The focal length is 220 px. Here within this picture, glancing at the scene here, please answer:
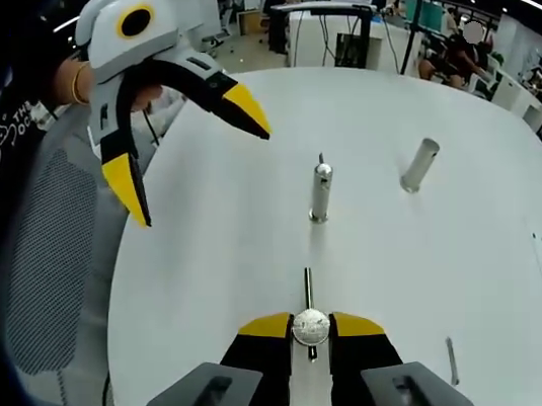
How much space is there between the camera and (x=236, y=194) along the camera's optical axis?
230mm

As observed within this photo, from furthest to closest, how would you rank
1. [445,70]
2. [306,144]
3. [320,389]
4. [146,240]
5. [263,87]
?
[445,70] → [263,87] → [306,144] → [146,240] → [320,389]

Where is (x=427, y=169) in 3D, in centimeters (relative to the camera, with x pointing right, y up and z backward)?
(15.6, 3.8, -17.5)

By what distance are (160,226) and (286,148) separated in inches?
6.95

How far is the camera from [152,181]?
26.5 centimetres

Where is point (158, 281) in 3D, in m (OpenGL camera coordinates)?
(-0.114, -0.074, -0.182)

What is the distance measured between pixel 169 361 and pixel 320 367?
0.131 m

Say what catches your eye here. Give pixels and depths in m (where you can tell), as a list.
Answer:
- thin cotter pin [307,289]
- loose cotter pin [451,358]: 0.098 m

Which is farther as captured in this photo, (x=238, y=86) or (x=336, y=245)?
(x=336, y=245)

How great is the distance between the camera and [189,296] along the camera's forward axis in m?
0.171

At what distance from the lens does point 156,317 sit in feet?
0.529

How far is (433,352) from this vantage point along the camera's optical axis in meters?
0.108

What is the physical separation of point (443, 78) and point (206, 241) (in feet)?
7.802

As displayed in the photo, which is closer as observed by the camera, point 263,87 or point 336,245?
point 336,245

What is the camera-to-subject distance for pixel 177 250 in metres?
0.199

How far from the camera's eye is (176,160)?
28.2cm

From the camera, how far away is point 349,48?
1585mm

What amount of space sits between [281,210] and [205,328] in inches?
5.20
